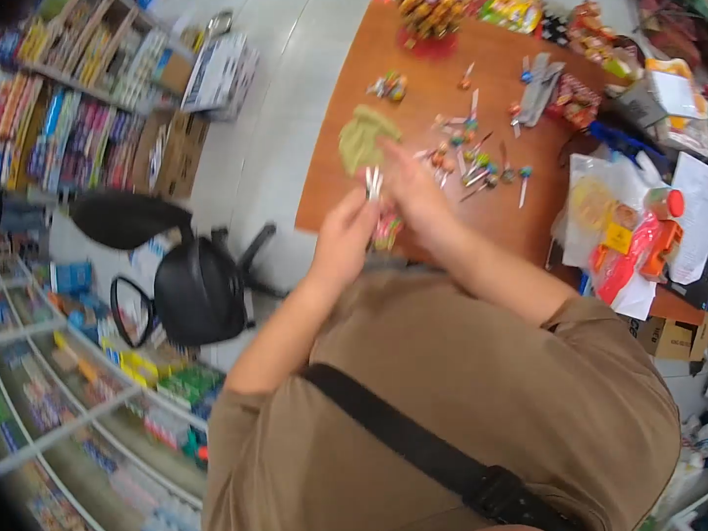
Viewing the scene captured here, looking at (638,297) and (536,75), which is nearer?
(638,297)

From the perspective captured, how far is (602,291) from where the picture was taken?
0.40 m

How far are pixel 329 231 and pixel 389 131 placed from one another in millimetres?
307

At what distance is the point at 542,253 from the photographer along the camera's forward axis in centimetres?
52.9

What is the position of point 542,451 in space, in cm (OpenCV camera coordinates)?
(10.5, 11.5, 12.9)

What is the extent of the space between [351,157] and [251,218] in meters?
1.03

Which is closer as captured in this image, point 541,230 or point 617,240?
point 617,240

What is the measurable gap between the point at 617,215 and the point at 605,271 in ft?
0.35

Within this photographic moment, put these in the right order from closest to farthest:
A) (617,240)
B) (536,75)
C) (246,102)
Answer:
(617,240)
(536,75)
(246,102)

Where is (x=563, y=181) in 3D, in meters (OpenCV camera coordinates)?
(0.440, -0.175, 0.512)

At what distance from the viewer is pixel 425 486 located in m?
0.13

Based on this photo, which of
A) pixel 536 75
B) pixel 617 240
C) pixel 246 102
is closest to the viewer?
pixel 617 240

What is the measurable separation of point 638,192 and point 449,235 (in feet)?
1.52

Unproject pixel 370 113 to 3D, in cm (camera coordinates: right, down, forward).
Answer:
(2.4, -28.1, 50.9)

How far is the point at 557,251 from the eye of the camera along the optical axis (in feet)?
1.64

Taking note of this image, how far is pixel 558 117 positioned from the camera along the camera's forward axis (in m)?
0.46

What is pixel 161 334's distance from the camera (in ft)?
4.68

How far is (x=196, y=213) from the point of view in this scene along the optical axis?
1489 millimetres

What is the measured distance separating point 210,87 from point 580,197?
1649mm

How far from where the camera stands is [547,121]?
47.4 centimetres

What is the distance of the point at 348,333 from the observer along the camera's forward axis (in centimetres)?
28.5

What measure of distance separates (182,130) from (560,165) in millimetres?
1616

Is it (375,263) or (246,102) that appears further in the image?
(246,102)
